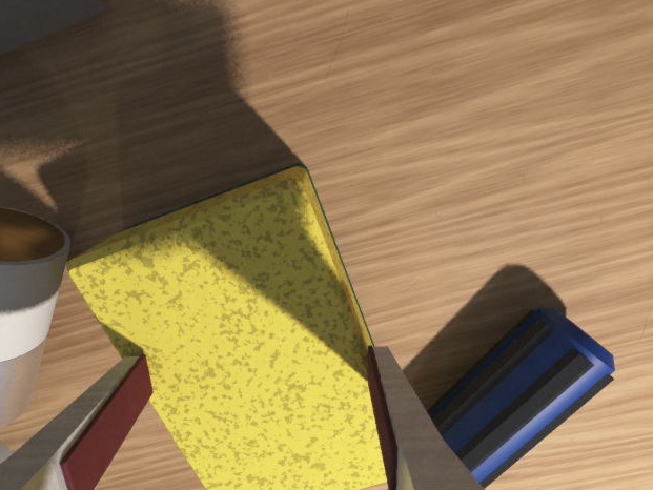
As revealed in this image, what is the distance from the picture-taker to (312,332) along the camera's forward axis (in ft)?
0.322

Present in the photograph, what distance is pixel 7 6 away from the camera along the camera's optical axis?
83 millimetres

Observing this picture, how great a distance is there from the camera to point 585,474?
0.512ft

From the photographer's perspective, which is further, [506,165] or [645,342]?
[645,342]

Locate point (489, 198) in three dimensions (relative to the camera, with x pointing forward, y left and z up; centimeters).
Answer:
(11.9, -5.0, 1.4)

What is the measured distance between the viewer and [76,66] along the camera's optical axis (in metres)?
0.106

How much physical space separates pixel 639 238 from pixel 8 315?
0.612 feet

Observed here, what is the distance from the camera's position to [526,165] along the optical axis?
0.380 ft

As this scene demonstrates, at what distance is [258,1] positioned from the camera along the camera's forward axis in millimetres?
101

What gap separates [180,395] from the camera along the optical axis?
0.104m

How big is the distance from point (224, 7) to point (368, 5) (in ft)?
0.125

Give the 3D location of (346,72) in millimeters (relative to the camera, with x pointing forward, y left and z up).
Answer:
(107, -6, 48)

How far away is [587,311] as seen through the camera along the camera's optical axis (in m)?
0.132

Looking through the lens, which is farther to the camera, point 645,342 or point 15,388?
point 645,342

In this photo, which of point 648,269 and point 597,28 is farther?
point 648,269

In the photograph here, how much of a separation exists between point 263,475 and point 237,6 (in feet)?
0.434

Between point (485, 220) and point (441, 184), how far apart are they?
19 millimetres

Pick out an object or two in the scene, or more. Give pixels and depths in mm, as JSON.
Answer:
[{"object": "screwdriver", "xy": [519, 392], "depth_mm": 114}, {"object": "sponge", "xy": [245, 339], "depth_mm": 99}]
